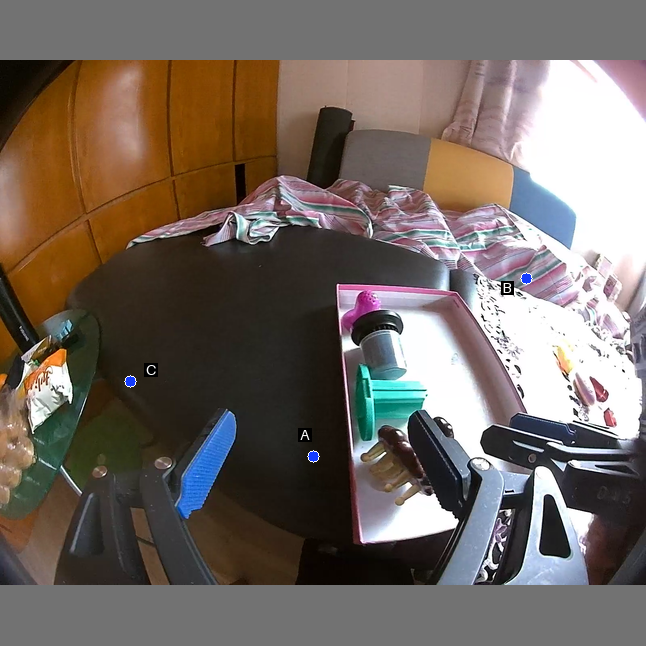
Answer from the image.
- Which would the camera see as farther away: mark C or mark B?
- mark B
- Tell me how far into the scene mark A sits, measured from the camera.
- 19.9 centimetres
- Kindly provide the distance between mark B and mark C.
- 91.7 centimetres
